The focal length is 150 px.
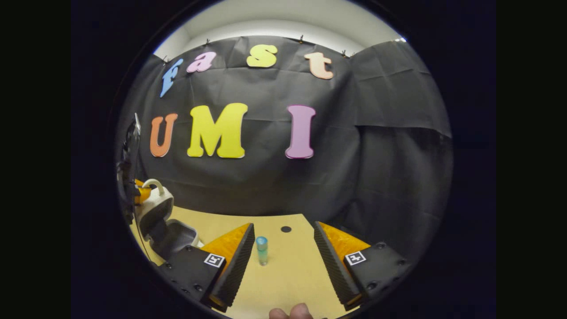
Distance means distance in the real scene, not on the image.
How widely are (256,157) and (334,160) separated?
1.568ft

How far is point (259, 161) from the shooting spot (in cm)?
75.2

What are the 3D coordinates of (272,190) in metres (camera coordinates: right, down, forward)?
(-0.052, 0.111, 0.815)

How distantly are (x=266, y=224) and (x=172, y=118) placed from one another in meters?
0.90

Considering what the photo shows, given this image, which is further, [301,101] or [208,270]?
[301,101]

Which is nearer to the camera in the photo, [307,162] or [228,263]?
[228,263]

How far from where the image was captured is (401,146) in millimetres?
604

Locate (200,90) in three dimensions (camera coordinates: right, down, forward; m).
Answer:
(-0.479, -0.554, 0.622)

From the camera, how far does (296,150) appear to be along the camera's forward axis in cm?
77.7

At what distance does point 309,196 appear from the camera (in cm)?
87.4

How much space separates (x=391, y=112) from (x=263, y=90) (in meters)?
0.76

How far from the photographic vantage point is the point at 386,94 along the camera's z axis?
0.60 meters

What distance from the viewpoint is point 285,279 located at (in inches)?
14.50

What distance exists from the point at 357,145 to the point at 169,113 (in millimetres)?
1233

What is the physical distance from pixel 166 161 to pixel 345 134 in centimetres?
113.2

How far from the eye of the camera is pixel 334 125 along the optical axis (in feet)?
2.71

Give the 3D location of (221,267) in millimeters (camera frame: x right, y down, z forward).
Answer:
(-36, 65, 64)

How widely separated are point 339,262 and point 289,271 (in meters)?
0.48

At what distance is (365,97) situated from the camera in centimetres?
75.0

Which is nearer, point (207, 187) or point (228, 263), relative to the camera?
point (228, 263)

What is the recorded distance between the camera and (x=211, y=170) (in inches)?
28.21
